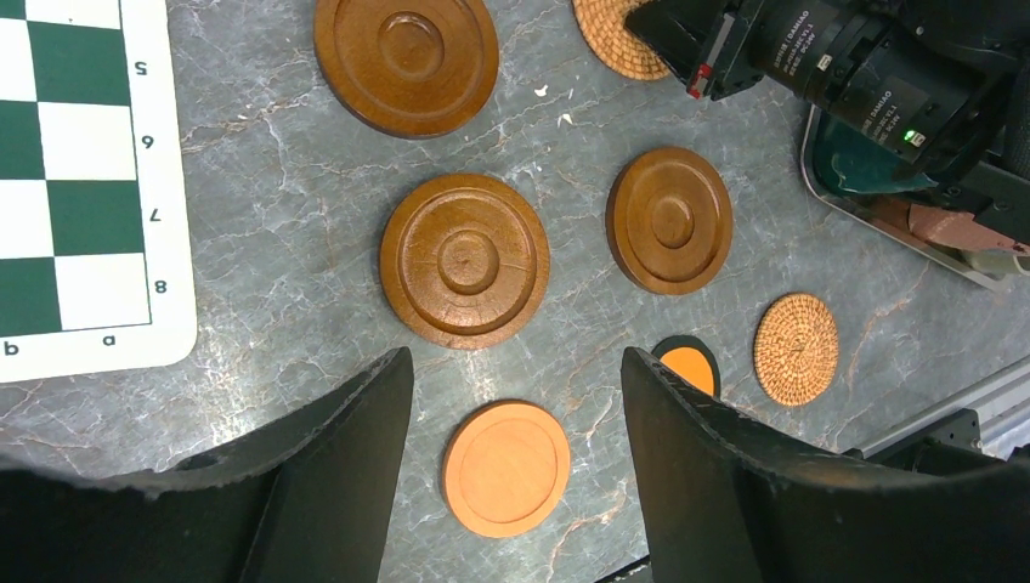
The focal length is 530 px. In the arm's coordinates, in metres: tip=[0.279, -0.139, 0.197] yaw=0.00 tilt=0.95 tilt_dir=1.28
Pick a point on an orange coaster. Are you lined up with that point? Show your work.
Orange coaster: at (509, 454)
Spot straight below the gripper: (405, 329)
Offset right in the image ~ 0.069 m
Offset up in the image ~ -0.084 m
Image right, in the arm's axes = (cos(yaw), sin(yaw)) = (cos(0.00), sin(0.00)) = (1.000, 0.000)
Image up, in the arm's axes = (-sin(yaw), cos(yaw)) = (0.000, 1.000)
Move = offset right * image right + offset up * image up = 0.069 * (1.000, 0.000) + (-0.084) * (0.000, 1.000) = (0.069, -0.084) m
New position = tip + move = (0.279, -0.139) + (0.069, -0.084) = (0.348, -0.223) m
Distance to move = sqrt(0.069**2 + (-0.084)**2) = 0.109 m
Lined up (within 0.02 m)? 0.109 >= 0.02, so no
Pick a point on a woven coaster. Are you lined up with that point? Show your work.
Woven coaster: at (796, 339)
Spot straight below the gripper: (405, 329)
Offset right in the image ~ 0.332 m
Offset up in the image ~ -0.016 m
Image right, in the arm's axes = (cos(yaw), sin(yaw)) = (cos(0.00), sin(0.00)) = (1.000, 0.000)
Image up, in the arm's axes = (-sin(yaw), cos(yaw)) = (0.000, 1.000)
Move = offset right * image right + offset up * image up = 0.332 * (1.000, 0.000) + (-0.016) * (0.000, 1.000) = (0.332, -0.016) m
New position = tip + move = (0.279, -0.139) + (0.332, -0.016) = (0.611, -0.155) m
Distance to move = sqrt(0.332**2 + (-0.016)**2) = 0.332 m
Lined up (within 0.02 m)? 0.332 >= 0.02, so no
